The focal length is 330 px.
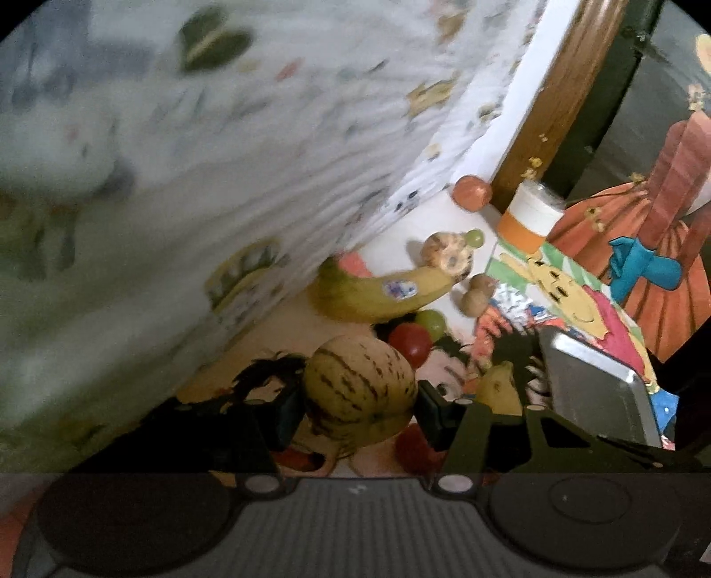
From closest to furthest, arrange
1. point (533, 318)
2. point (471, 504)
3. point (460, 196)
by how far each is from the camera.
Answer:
1. point (471, 504)
2. point (533, 318)
3. point (460, 196)

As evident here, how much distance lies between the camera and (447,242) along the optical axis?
0.979 ft

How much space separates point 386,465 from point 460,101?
0.981 feet

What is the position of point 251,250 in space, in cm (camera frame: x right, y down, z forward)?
(-3.5, -1.9, 10.5)

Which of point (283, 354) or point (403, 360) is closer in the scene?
point (403, 360)

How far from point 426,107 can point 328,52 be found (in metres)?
0.105

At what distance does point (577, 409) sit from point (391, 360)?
0.828ft

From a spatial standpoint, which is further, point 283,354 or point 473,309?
point 473,309

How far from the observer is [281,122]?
0.080 meters

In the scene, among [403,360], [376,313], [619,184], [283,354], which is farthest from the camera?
[619,184]

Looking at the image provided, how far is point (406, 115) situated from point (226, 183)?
0.109 m

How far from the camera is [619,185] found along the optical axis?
56.4 centimetres

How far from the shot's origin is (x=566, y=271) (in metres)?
0.496

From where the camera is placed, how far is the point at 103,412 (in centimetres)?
7.6

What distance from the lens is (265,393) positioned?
0.175 meters

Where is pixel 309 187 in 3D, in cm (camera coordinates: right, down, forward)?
(-1.8, -4.4, 11.5)

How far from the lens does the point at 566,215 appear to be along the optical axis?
678 millimetres

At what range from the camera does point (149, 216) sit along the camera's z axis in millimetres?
62

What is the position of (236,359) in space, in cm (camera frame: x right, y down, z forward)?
(-6.9, 2.9, 17.8)

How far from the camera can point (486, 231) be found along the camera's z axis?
1.609ft

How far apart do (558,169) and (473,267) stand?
20.06 inches

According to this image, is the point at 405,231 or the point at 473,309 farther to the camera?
the point at 405,231

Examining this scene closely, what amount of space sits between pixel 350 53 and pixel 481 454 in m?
0.118
